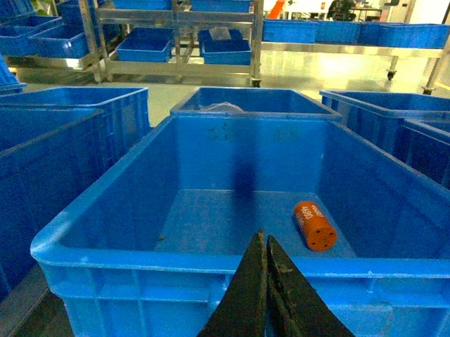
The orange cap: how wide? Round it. 5 cm
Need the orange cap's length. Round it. 8 cm
